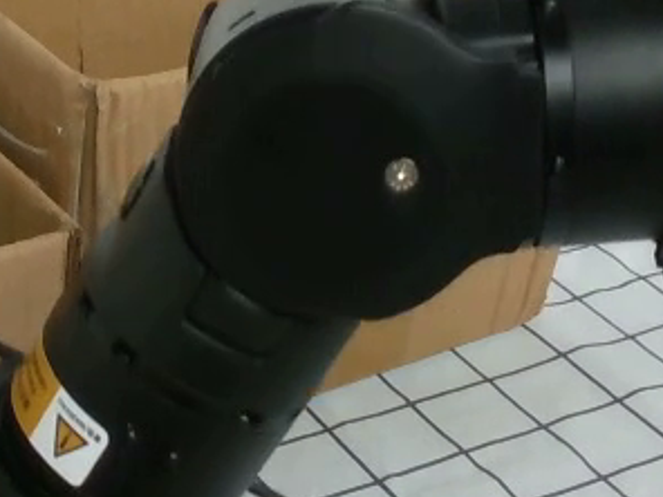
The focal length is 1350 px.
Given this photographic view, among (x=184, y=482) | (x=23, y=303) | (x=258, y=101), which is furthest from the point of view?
(x=23, y=303)

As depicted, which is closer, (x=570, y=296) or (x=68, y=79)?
(x=68, y=79)

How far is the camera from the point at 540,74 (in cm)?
23.7

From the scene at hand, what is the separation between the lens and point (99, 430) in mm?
264

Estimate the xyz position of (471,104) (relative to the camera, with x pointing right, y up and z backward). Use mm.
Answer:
(23, 24, -233)

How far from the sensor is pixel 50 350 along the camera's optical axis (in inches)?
10.66

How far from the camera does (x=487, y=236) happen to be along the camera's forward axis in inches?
9.58

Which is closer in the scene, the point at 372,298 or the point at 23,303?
the point at 372,298

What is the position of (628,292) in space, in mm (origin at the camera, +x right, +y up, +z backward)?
(163, -25, -767)

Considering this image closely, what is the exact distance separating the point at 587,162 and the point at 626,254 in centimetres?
57.9

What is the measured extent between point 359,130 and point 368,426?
0.408 meters

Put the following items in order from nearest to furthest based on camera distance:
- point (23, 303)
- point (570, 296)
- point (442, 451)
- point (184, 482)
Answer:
point (184, 482)
point (23, 303)
point (442, 451)
point (570, 296)

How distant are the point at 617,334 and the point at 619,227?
0.489 meters

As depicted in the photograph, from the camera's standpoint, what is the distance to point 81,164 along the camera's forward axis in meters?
0.480

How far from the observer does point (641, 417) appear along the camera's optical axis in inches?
26.16

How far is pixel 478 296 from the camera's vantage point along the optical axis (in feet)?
2.224

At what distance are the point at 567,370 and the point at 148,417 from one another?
1.498 feet

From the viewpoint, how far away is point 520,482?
0.607m

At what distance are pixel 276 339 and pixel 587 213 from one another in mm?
61

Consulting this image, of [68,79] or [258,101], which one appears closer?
[258,101]

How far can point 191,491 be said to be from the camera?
0.898ft

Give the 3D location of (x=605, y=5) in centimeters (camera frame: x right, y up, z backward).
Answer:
(4.6, 4.1, -24.0)
